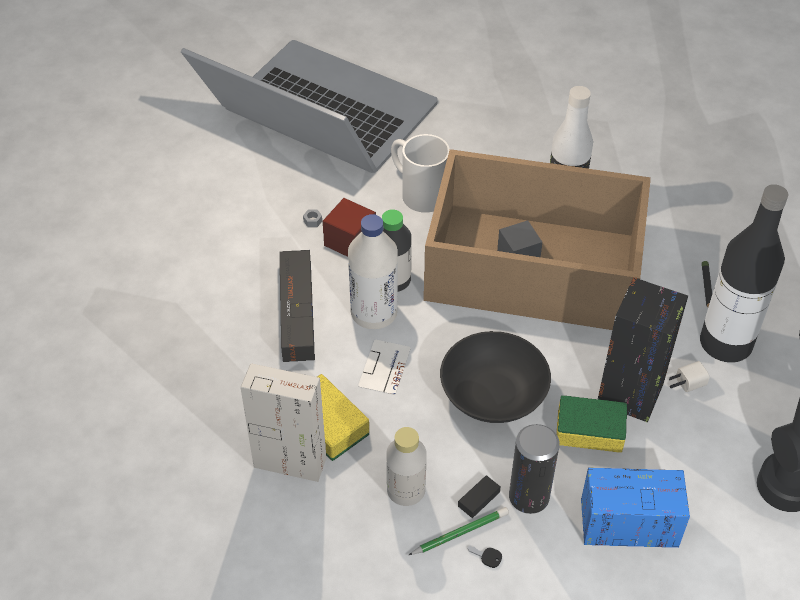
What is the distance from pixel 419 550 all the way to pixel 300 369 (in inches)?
13.06

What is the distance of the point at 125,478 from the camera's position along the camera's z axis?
162.1 centimetres

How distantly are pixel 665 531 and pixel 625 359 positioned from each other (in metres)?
0.226

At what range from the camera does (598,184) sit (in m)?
1.830

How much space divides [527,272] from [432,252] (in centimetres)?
13.6

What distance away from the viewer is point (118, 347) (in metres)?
1.760

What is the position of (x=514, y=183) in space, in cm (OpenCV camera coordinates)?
(17.3, -17.6, 186.3)

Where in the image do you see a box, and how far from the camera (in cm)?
(296, 306), 176.5 cm

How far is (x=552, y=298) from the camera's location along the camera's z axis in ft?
5.758

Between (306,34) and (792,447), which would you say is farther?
(306,34)

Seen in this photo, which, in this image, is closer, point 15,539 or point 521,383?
point 15,539

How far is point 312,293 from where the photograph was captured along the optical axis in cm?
182.5

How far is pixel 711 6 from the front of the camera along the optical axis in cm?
227.0

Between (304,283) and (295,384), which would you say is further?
(304,283)

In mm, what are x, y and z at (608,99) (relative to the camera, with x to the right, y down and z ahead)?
(356, -342, 2104)

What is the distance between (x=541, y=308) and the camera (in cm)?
177.6

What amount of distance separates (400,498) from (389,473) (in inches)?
1.83

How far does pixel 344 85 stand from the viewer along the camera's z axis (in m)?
2.108

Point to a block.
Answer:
[479, 496]
